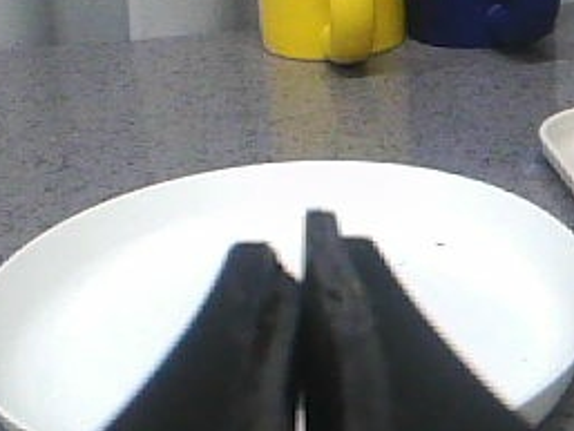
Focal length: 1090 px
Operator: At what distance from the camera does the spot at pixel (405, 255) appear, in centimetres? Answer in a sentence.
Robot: Seen from the camera, the spot at pixel (405, 255) lies at a depth of 38.3 cm.
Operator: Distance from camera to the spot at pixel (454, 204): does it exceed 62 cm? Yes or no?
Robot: No.
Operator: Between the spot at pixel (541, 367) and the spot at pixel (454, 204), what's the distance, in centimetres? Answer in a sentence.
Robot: The 3D distance between the spot at pixel (541, 367) and the spot at pixel (454, 204) comes to 9.5 cm.
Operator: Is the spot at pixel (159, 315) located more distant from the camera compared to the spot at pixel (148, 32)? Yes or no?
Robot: No.
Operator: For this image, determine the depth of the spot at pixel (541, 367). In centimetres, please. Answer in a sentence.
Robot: The distance between the lens and the spot at pixel (541, 367) is 30.8 cm.
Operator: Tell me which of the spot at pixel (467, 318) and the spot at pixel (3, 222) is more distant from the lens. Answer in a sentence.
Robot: Between the spot at pixel (467, 318) and the spot at pixel (3, 222), the object deeper in the scene is the spot at pixel (3, 222).
